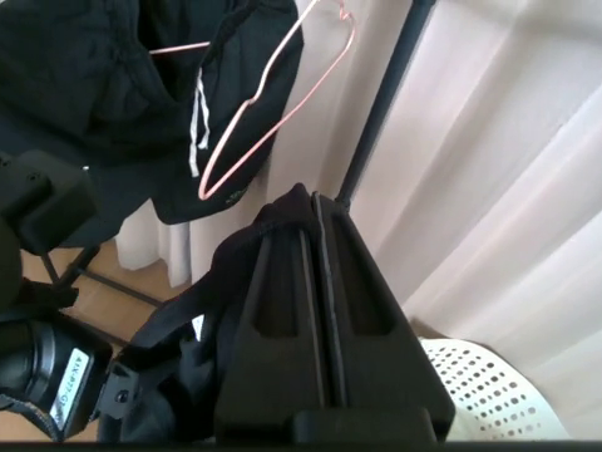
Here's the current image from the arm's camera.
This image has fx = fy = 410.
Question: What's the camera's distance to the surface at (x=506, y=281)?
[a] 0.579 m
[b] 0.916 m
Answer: [b] 0.916 m

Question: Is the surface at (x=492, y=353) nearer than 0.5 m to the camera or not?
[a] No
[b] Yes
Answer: [a] No

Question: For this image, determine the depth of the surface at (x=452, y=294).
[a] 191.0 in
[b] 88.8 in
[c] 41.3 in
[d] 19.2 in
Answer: [c] 41.3 in

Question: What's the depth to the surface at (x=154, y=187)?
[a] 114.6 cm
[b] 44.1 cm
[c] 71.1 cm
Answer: [c] 71.1 cm

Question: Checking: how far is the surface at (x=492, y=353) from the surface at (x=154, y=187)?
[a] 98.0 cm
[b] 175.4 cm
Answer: [a] 98.0 cm

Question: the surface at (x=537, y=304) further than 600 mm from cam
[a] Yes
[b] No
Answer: [a] Yes

